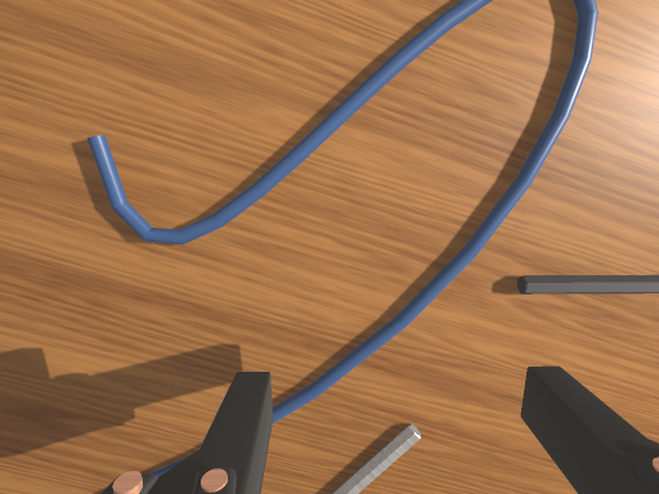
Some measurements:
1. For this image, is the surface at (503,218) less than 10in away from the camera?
Yes
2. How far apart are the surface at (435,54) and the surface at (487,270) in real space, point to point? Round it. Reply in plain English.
About 4in.
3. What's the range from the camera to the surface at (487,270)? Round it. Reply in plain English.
Maybe 7in.
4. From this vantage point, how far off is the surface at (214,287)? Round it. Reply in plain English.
I'd say 6in.
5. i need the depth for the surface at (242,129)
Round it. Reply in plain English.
That's 6in.
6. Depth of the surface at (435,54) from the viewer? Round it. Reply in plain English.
That's 6in.
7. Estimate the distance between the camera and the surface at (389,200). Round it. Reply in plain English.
Close to 6in.
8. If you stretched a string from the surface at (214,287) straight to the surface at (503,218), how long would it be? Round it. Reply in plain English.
I get 5in.
